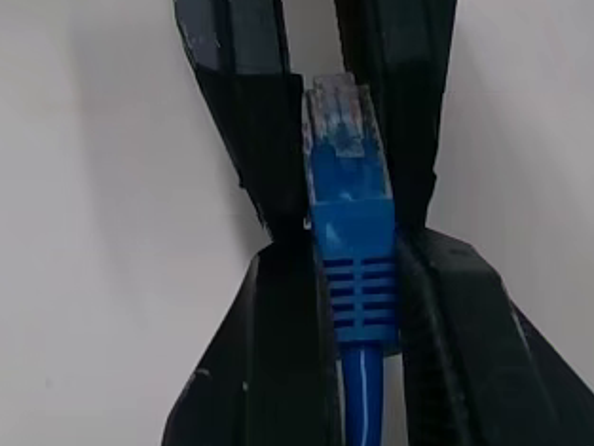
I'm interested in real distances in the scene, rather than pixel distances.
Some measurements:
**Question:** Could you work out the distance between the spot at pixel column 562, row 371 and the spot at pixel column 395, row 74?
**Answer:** about 48 millimetres

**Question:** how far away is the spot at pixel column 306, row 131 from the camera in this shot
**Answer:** about 104 millimetres

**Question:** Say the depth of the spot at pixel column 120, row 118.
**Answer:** about 180 millimetres

